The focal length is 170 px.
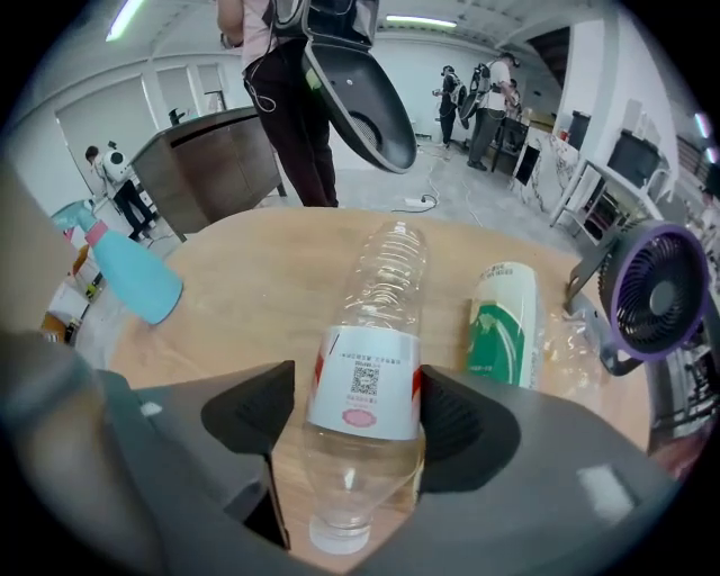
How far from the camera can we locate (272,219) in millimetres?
264

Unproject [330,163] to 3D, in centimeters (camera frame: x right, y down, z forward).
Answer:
(-13.4, -61.9, 76.5)

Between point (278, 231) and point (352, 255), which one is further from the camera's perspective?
point (278, 231)

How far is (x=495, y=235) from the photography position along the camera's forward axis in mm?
217

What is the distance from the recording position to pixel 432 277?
17.7 centimetres

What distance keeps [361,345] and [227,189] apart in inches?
44.59

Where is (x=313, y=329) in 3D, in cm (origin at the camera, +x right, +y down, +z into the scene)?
(-3.9, 4.1, 14.9)

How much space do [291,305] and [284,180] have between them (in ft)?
6.383

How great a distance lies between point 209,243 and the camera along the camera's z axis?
243mm

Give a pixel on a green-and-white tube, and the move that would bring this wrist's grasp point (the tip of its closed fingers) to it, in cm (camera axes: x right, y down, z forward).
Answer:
[501,321], offset (10.3, -2.8, -1.5)

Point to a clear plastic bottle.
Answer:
(366, 282)

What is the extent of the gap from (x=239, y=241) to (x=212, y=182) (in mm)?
818

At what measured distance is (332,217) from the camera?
25.2cm

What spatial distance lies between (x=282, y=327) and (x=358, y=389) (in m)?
0.108

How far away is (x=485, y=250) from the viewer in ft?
0.653

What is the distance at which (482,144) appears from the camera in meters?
1.615

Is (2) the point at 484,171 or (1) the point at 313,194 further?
(2) the point at 484,171

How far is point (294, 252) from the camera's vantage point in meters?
0.210

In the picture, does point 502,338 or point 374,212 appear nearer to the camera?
point 502,338
